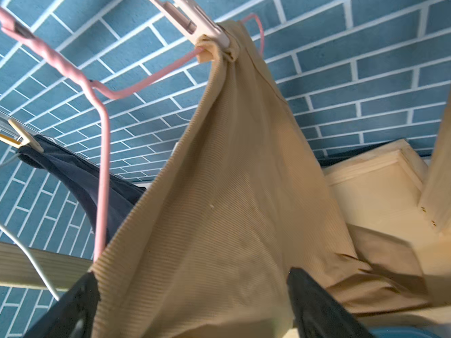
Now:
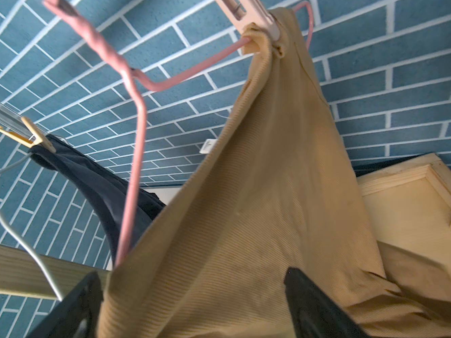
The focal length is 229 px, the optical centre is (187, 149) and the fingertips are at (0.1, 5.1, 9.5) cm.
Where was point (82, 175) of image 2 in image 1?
[70, 173]
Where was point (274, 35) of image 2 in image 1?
[224, 43]
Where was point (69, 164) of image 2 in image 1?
[57, 163]
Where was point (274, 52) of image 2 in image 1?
[226, 58]
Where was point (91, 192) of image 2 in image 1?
[79, 190]
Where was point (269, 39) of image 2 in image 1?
[219, 46]
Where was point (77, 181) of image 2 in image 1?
[66, 179]
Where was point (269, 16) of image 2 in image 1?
[217, 27]
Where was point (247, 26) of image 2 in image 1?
[199, 38]
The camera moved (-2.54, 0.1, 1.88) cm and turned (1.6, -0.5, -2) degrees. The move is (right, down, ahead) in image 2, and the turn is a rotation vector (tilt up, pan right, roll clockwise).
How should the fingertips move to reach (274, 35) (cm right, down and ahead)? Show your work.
In image 1: (224, 43)
Lens distortion: small
Corrected for the turn = (224, 43) rotated by (-1.6, 0.5, 2) degrees = (229, 52)
Shift in x = 229 − 274 = -45 px
Pixels from centre = 229 − 187 = 42 px
Depth = (focal length × move right − pixels from centre × move ahead) ÷ shift = (229 × (-2.54) − 42 × 1.88) ÷ (-45) = (-581.66 − 78.96) ÷ (-45) = -660.62 ÷ (-45) = 14.7 cm
Right of the camera ≈ 5.6 cm
Down from the camera ≈ -6.8 cm
Offset = (right, down, depth) − fingertips = (5.6, -6.8, 14.7) − (0.1, 5.1, 9.5) = (5.5, -11.9, 5.2) cm
Would the fingertips close on that exact spot? no
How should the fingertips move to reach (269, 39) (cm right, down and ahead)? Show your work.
In image 1: (219, 46)
Lens distortion: small
Corrected for the turn = (219, 46) rotated by (-1.6, 0.5, 2) degrees = (224, 55)
Shift in x = 224 − 269 = -45 px
Pixels from centre = 224 − 187 = 37 px
Depth = (focal length × move right − pixels from centre × move ahead) ÷ shift = (229 × (-2.54) − 37 × 1.88) ÷ (-45) = (-581.66 − 69.56) ÷ (-45) = -651.22 ÷ (-45) = 14.5 cm
Right of the camera ≈ 5.2 cm
Down from the camera ≈ -6.5 cm
Offset = (right, down, depth) − fingertips = (5.2, -6.5, 14.5) − (0.1, 5.1, 9.5) = (5.1, -11.6, 5.0) cm
Would the fingertips close on that exact spot? no
